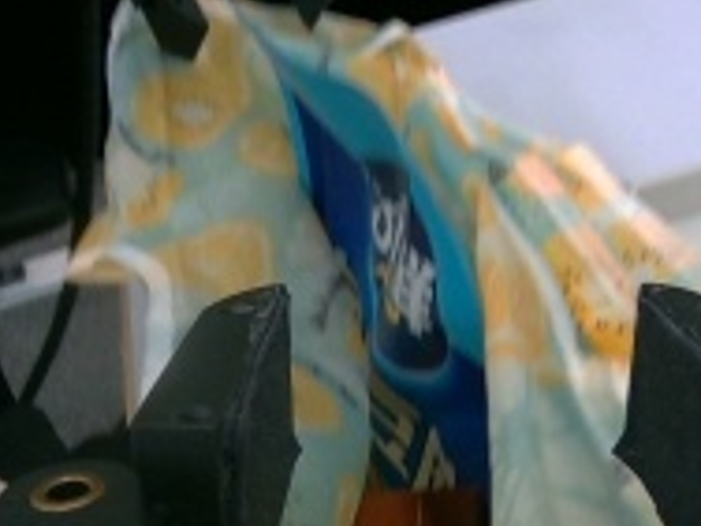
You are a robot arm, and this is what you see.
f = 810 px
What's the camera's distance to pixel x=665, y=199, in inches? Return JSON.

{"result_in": 17.3}

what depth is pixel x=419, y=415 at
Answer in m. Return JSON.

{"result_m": 0.208}

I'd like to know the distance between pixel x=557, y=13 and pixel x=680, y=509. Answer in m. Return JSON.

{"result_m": 0.581}

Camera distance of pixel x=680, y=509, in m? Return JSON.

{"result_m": 0.086}

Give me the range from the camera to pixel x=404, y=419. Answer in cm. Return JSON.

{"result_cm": 21.4}

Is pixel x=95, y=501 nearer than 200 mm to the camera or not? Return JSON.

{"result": true}

